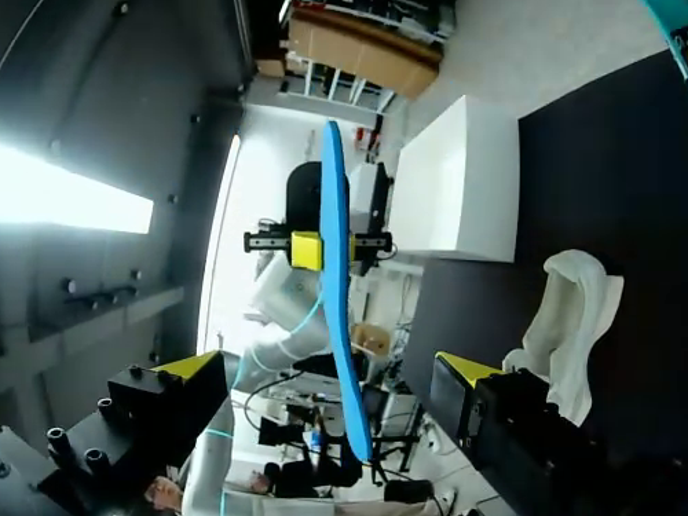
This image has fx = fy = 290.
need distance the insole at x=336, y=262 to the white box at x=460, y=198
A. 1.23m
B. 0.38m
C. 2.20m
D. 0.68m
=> B
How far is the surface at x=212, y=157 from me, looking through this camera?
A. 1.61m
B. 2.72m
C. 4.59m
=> C
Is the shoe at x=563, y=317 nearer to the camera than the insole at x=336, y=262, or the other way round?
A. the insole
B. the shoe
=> A
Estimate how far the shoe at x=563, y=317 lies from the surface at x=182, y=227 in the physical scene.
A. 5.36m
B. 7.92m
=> A
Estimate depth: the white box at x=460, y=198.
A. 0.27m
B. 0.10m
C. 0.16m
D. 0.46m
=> D
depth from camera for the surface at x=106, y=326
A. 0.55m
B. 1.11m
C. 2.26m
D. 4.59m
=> C
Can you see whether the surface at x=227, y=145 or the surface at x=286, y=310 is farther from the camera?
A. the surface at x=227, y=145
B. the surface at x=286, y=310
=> A
